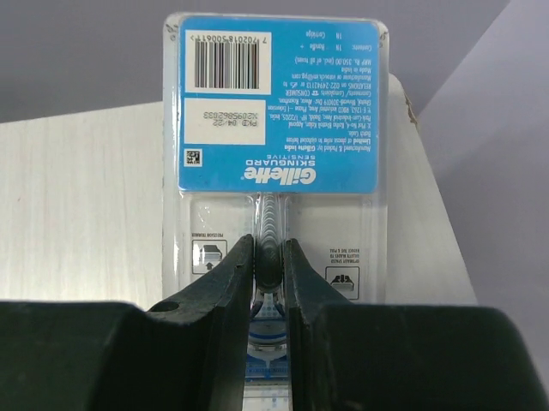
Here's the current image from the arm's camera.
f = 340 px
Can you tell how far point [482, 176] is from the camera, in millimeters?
Around 379 millimeters.
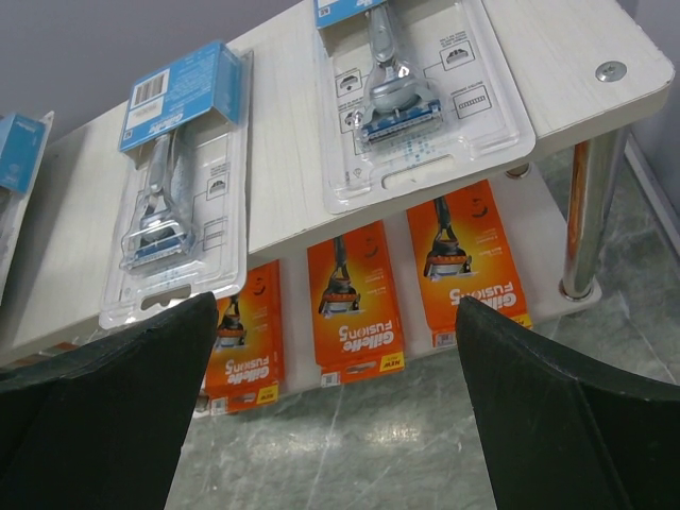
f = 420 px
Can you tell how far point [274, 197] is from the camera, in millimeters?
Around 234 millimeters.
